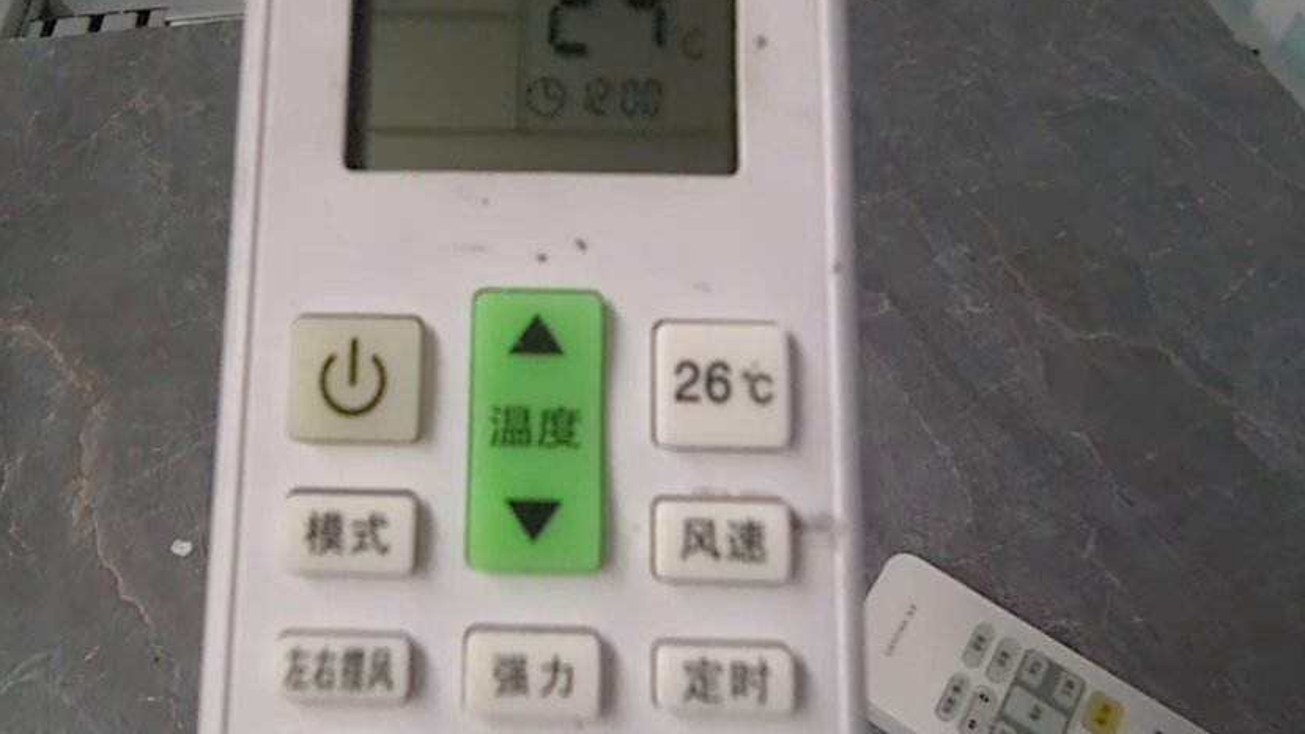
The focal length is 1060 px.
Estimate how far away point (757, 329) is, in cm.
8.9
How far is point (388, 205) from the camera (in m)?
0.091
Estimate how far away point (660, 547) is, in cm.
8.4
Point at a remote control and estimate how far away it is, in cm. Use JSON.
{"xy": [537, 367], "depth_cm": 8.8}
